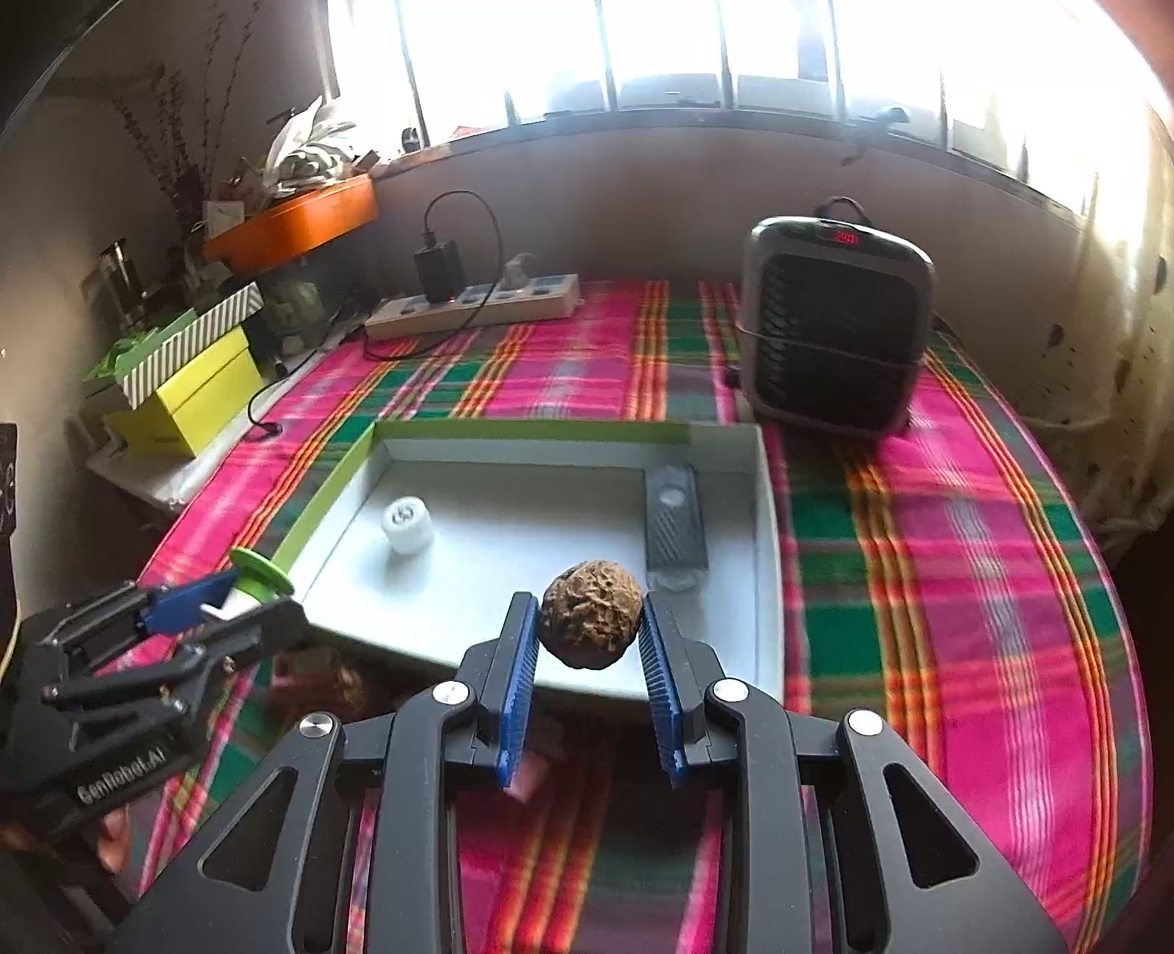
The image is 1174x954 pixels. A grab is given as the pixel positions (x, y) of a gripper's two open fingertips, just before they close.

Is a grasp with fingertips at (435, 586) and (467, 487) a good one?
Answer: No

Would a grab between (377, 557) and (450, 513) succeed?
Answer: Yes

